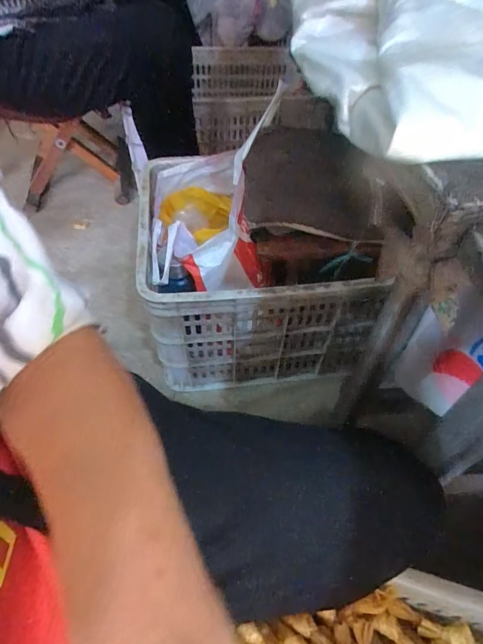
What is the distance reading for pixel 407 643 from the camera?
37.7 cm

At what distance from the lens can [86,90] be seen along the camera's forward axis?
866 millimetres

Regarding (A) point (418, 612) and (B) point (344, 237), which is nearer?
(A) point (418, 612)

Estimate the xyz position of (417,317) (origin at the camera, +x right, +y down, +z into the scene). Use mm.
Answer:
(169, -5, 386)

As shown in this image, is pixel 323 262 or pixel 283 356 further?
pixel 283 356

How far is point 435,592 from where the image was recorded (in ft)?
1.154

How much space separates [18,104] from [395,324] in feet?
2.968

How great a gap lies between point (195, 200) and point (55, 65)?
1.265 ft

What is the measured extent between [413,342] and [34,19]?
2.841 ft

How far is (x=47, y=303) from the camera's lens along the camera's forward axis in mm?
196

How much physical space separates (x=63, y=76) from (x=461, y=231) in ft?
2.921

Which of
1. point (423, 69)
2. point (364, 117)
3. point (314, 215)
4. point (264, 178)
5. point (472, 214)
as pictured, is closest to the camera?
point (472, 214)

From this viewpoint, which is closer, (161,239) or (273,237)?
(273,237)

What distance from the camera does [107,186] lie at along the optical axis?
44.81 inches

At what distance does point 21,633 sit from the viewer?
204 mm

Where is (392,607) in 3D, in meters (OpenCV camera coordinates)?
(0.148, 0.280, 0.393)

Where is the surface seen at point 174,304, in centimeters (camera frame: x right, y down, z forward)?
(-9.5, -2.5, 56.8)

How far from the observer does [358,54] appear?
1.152 ft

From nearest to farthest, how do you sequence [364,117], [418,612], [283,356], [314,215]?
1. [364,117]
2. [418,612]
3. [314,215]
4. [283,356]

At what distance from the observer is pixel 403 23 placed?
31.1cm

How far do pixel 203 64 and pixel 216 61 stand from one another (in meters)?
0.051

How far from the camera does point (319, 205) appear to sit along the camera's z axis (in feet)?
1.780

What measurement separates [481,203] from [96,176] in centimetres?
113.4
